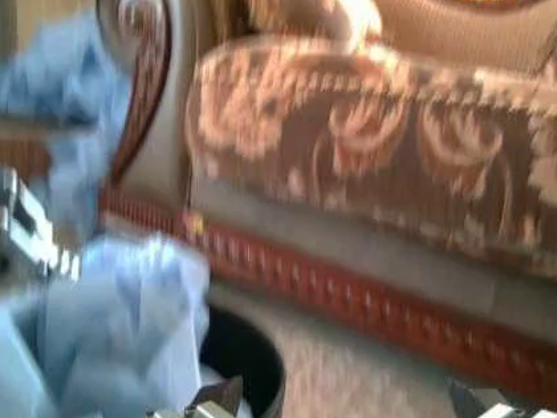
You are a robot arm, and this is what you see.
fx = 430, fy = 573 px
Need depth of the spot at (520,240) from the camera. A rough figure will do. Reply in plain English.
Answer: 0.62 m from the camera.
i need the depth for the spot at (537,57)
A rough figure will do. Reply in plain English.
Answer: Around 1.15 m.
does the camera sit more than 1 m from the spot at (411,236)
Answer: No.
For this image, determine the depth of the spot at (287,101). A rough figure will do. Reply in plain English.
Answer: Maybe 0.80 m.
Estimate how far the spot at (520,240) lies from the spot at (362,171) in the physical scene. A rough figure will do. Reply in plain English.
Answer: Straight line: 0.26 m.
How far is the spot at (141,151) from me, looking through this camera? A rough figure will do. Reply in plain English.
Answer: Its depth is about 1.06 m.
